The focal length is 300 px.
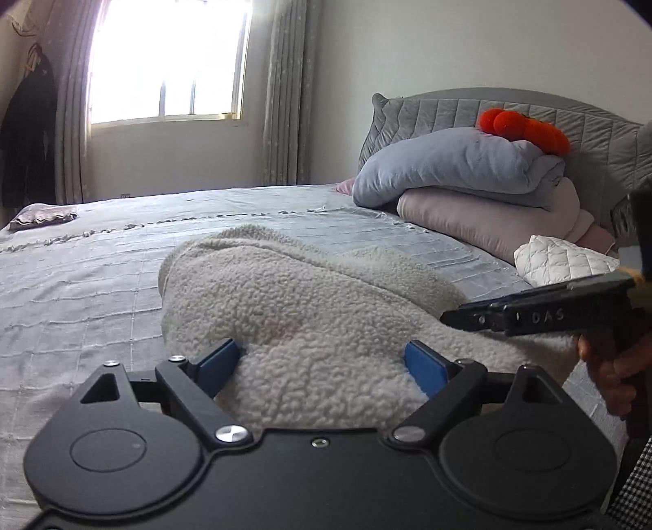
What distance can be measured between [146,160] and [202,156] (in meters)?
0.476

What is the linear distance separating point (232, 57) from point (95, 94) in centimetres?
126.2

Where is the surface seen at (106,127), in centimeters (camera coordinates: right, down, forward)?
(-166.8, -116.2, 173.4)

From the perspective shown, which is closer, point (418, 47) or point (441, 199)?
point (441, 199)

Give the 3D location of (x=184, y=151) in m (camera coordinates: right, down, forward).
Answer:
(-1.102, -1.015, 2.167)

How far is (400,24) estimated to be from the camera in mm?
1466

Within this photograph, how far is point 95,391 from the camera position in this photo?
0.072 metres

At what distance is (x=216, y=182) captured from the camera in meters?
2.384

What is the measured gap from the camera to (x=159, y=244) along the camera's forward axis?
2.067 feet

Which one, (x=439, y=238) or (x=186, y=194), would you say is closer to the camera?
(x=439, y=238)

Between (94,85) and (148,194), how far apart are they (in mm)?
1146

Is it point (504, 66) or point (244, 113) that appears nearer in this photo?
point (504, 66)

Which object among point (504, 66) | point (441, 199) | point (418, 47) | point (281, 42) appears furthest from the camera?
point (281, 42)

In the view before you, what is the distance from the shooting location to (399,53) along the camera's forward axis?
156.2 cm

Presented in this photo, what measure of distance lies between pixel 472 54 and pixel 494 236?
1225mm

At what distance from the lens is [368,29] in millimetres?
1716

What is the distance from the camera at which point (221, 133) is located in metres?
2.271

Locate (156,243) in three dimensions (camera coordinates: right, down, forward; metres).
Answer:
(-0.382, -0.076, 0.636)

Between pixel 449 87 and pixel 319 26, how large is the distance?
1.716m

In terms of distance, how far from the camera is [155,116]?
1.980m

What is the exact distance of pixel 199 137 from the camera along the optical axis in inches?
86.33

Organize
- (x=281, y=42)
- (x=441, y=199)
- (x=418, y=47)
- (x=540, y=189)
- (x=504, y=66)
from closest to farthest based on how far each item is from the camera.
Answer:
(x=540, y=189)
(x=441, y=199)
(x=504, y=66)
(x=418, y=47)
(x=281, y=42)

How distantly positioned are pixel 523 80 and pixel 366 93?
1.217 m
